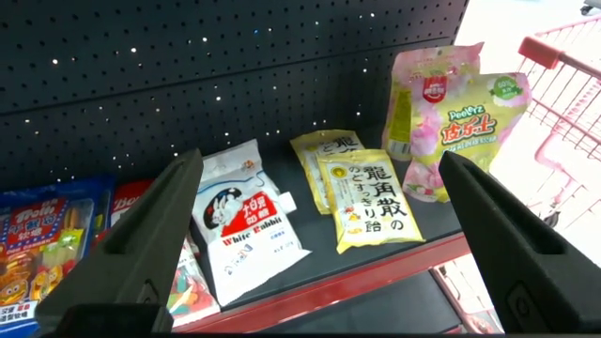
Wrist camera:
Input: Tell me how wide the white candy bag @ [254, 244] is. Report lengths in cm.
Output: 12.0
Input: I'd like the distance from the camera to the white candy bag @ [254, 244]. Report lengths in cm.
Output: 43.4
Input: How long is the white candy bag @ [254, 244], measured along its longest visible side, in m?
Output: 0.216
